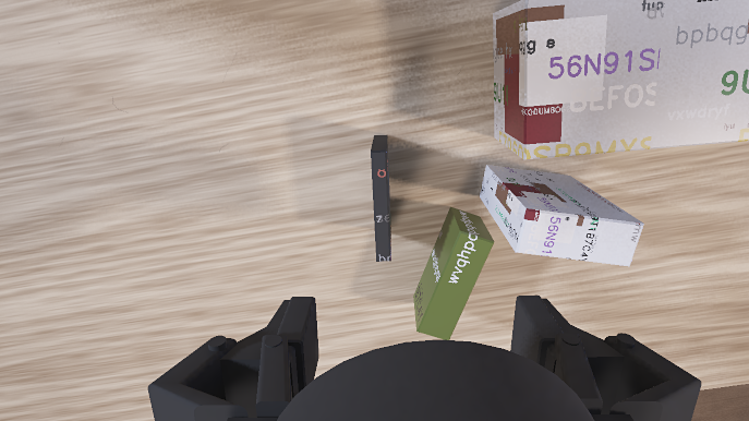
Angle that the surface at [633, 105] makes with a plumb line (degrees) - 90 degrees
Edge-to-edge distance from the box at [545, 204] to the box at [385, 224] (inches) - 2.0 inches
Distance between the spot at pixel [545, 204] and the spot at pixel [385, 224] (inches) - 2.8 inches
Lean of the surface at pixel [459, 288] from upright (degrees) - 90 degrees
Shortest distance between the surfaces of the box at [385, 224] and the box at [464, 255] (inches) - 1.0 inches
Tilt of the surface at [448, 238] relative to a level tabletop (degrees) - 90 degrees
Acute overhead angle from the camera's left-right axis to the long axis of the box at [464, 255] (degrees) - 72 degrees
